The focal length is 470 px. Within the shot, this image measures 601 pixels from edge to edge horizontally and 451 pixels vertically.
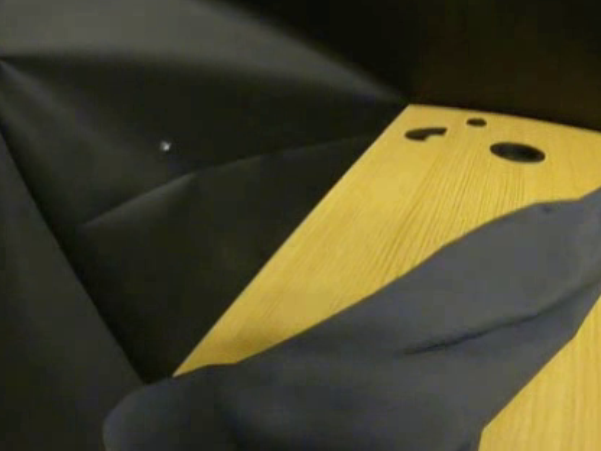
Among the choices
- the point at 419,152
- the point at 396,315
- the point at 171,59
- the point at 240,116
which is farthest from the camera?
the point at 240,116

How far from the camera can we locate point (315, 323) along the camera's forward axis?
0.823 feet

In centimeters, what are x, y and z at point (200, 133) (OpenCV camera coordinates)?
(-12.4, -13.8, 57.6)

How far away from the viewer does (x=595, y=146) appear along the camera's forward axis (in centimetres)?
44.3

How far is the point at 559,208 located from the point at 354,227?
0.148 m

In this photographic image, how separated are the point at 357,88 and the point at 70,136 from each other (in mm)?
356

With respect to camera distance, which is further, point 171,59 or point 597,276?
point 171,59

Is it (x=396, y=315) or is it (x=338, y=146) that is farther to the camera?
(x=338, y=146)

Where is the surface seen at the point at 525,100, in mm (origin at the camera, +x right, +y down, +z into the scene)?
(273, -191, 509)

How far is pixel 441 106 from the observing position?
58.1 cm

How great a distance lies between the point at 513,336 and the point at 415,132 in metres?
0.348

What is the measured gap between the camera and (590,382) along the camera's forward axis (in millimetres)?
185

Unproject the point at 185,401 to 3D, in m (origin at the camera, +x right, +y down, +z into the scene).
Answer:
(-0.049, 0.084, 0.179)

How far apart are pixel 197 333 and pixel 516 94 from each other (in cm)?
57.4

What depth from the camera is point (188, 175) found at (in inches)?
23.63

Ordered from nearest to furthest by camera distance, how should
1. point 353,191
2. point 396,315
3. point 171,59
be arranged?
point 396,315, point 353,191, point 171,59

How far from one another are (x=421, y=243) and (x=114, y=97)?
410 millimetres

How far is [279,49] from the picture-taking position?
53.7 cm

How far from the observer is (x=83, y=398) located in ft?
1.697

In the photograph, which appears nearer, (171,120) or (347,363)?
(347,363)

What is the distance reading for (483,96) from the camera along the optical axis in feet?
1.755

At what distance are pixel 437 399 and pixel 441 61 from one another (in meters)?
0.474

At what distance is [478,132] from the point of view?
0.493 metres
